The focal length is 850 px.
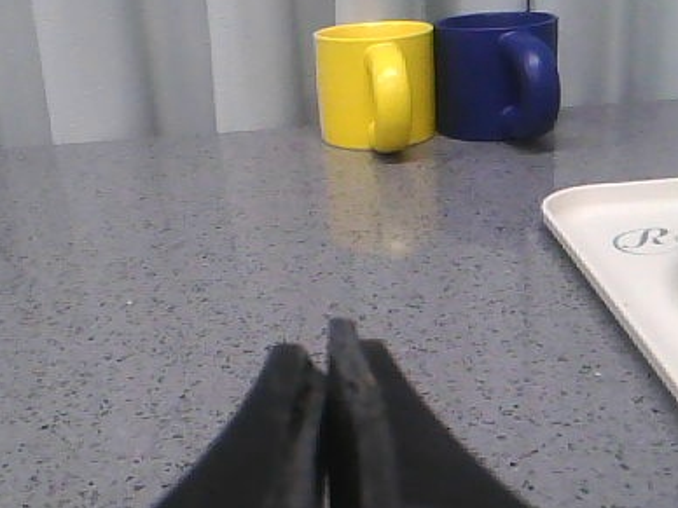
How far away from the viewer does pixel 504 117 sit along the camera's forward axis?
0.599 metres

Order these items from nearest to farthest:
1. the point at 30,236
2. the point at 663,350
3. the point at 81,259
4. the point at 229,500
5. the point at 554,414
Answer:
the point at 229,500 → the point at 554,414 → the point at 663,350 → the point at 81,259 → the point at 30,236

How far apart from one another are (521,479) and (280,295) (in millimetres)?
162

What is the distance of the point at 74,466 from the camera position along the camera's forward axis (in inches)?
11.23

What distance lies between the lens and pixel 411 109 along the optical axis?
568 mm

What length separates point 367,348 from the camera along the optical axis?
0.116 m

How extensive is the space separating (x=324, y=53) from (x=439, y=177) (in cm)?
13.8

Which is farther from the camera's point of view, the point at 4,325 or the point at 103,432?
the point at 4,325

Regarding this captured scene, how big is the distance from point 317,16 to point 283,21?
0.029 m

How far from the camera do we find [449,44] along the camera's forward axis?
604mm

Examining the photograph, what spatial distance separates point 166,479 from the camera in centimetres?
27.6

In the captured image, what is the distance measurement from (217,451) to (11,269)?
395mm

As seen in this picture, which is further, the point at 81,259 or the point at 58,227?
the point at 58,227

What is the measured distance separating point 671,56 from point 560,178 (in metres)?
0.237

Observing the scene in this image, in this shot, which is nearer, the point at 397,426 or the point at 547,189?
the point at 397,426

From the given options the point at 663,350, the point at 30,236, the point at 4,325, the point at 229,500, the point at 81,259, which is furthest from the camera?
the point at 30,236

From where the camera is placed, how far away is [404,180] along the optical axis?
54.3cm

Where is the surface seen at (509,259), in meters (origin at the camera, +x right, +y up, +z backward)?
(0.082, -0.002, -0.416)

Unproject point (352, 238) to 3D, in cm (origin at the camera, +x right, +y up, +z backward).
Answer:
(0.7, 0.8, -45.7)

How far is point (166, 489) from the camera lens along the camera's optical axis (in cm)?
27.0

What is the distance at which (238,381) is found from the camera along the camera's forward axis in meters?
0.328

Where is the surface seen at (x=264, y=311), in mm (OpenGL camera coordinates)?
(-33, -26, -382)

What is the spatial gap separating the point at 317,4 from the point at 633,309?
0.422m
